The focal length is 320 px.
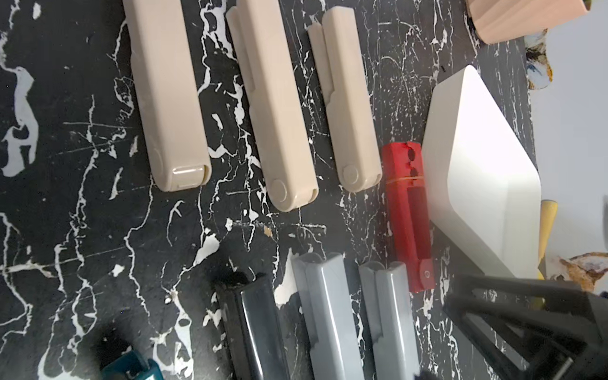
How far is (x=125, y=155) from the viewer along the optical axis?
0.580 ft

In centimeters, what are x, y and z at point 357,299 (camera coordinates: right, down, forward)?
(4.8, 9.5, 29.7)

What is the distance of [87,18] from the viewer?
0.569ft

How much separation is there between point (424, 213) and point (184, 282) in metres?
0.248

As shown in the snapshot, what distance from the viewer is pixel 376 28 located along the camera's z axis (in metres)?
0.367

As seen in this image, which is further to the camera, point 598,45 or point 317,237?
point 598,45

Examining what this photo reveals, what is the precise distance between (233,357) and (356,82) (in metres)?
0.218

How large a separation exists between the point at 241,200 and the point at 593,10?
81.3 centimetres

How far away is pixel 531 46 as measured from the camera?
76.1 cm

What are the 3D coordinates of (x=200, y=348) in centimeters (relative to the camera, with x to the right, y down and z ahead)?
(-6.6, 9.4, 19.2)

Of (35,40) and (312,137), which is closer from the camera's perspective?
(35,40)

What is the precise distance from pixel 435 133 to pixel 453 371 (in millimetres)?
263

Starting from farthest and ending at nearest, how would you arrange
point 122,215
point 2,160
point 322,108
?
point 322,108 → point 122,215 → point 2,160

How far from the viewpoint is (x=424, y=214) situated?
34.0 centimetres

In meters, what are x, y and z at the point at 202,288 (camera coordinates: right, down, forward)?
(-0.066, 0.060, 0.198)

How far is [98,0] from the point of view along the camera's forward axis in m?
0.179

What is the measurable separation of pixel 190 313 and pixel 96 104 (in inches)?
4.99

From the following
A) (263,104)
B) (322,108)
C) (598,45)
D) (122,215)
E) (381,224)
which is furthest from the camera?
(598,45)

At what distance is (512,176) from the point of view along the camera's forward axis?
21.26 inches

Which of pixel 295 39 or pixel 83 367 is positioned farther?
pixel 295 39

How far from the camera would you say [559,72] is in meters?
0.720

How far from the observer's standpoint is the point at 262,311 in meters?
0.183

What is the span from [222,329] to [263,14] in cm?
19.7
